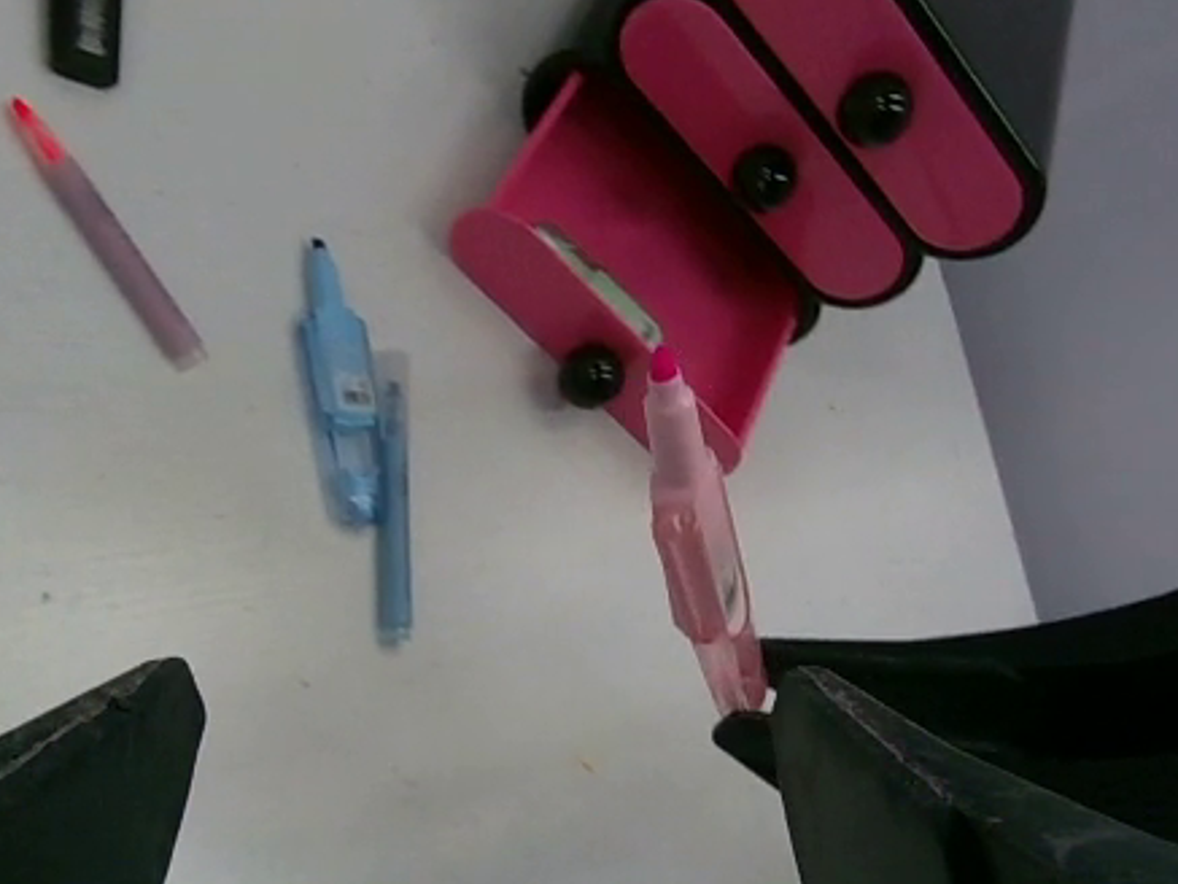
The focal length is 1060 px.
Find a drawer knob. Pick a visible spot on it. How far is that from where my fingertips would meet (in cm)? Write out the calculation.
Where the fingertips would meet: pixel (480, 687), depth: about 14.9 cm
Drawer knob: pixel (877, 101), depth: about 42.3 cm
Forward = object depth - fingertip depth = 42.3 - 14.9 = 27.4 cm
Right of the fingertips: about 15.0 cm
Down from the fingertips: about -20.5 cm
Total distance = sqrt(forward^2 + right^2 + down^2) = sqrt(27.4^2 + 15.0^2 + (-20.5)^2) = 37.4 cm
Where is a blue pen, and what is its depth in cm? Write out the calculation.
Pixel: (338, 349)
Edges: (321, 240), (361, 523)
Span in the image = sqrt((361 - 321)^2 + (523 - 240)^2) = 286 px
Real span: about 11.6 cm
Distance from the camera = focal length * real span / span in the image = 1060 * 11.6 / 286 = 43.0 cm
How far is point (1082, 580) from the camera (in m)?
0.786
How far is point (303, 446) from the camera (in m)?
0.407
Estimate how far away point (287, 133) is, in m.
0.432
